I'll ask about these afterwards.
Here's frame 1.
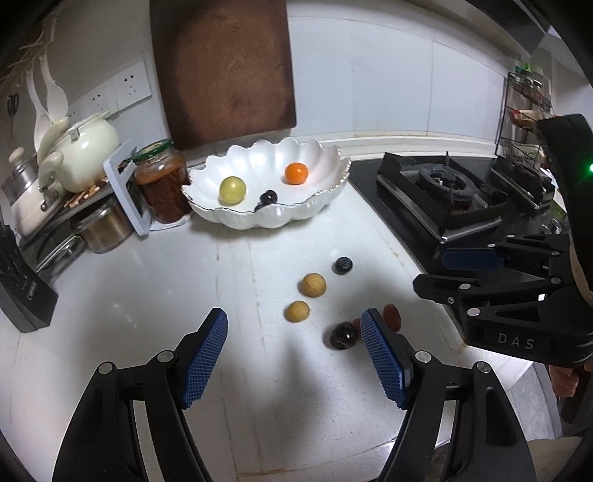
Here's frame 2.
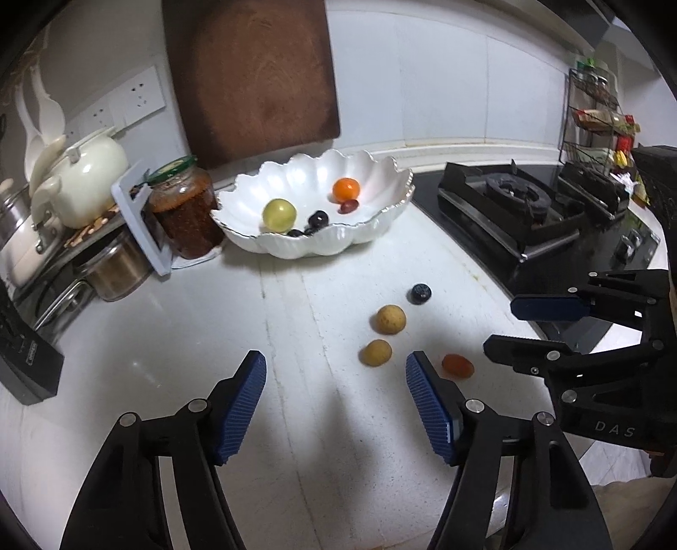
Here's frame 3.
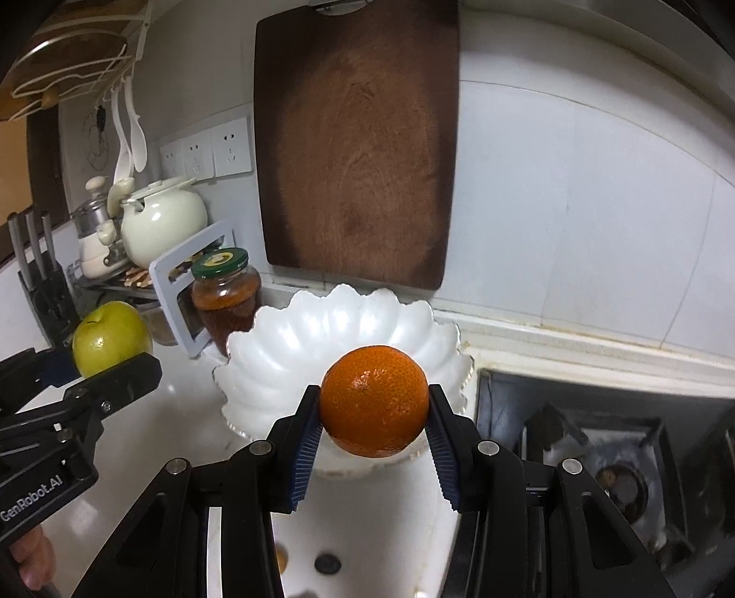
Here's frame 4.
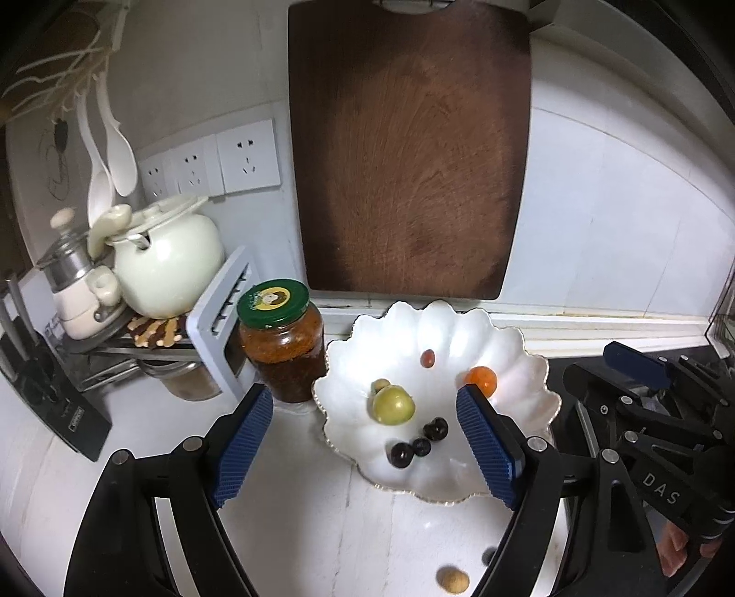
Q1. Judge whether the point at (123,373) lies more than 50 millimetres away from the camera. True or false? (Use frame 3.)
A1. True

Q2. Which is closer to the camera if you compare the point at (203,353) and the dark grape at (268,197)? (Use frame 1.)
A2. point at (203,353)

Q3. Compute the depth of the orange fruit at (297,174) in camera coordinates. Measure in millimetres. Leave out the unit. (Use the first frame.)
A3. 397

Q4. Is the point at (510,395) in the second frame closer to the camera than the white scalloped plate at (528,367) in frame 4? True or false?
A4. True

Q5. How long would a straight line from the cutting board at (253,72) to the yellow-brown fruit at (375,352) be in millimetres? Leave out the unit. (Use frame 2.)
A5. 434

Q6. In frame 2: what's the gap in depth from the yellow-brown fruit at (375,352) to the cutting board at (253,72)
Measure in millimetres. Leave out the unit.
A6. 87

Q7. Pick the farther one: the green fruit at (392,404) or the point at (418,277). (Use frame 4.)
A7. point at (418,277)

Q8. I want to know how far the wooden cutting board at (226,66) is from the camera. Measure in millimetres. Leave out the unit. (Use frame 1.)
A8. 311

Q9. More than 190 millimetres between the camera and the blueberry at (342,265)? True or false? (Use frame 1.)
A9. True

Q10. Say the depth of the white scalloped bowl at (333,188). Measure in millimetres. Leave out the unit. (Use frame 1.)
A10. 297

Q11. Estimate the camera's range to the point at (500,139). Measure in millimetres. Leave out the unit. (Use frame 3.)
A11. 275

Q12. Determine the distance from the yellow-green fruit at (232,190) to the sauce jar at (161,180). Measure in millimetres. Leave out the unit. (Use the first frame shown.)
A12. 126

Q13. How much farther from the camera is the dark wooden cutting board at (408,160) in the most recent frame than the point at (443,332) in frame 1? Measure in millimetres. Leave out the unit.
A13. 72

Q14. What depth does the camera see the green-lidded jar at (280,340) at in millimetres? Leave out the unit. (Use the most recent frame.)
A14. 283

